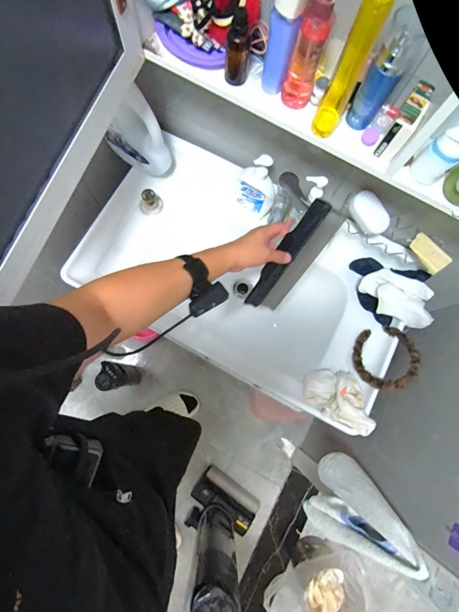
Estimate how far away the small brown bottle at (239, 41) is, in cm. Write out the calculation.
Edge pixels: (240, 6), (236, 86)
True span ≈ 12.1 cm
Apparent span = √((240 - 236)² + (86 - 6)²) = 80 px
Focal length ≈ 310 px
Depth = focal length × true span / apparent span = 310 × 12.1 / 80 = 46.9 cm
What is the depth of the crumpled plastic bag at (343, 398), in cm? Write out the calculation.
Edge pixels: (304, 381), (375, 424)
True span ≈ 19.3 cm
Apparent span = √((375 - 304)² + (424 - 381)²) = 83 px
Depth = focal length × true span / apparent span = 310 × 19.3 / 83 = 72.1 cm
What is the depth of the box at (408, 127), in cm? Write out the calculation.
Edge pixels: (430, 83), (382, 161)
True span ≈ 13.4 cm
Apparent span = √((430 - 382)² + (161 - 83)²) = 92 px
Depth = focal length × true span / apparent span = 310 × 13.4 / 92 = 45.2 cm
